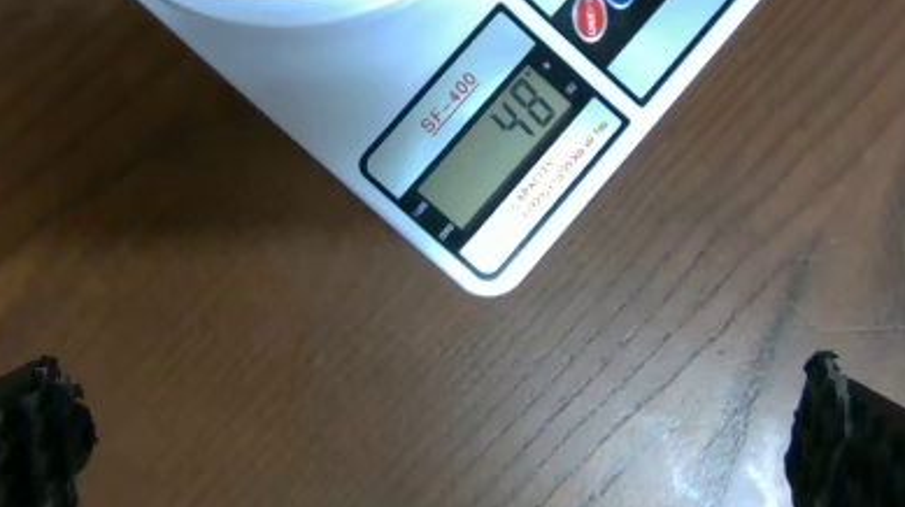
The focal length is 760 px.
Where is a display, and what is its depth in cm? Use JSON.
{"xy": [524, 115], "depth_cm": 23.8}
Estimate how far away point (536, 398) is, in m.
0.25
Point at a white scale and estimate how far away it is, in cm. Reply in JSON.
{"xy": [473, 101], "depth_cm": 23.7}
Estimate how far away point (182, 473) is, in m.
0.24
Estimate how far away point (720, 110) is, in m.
0.26
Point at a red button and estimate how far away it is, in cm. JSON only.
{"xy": [587, 5], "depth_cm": 24.2}
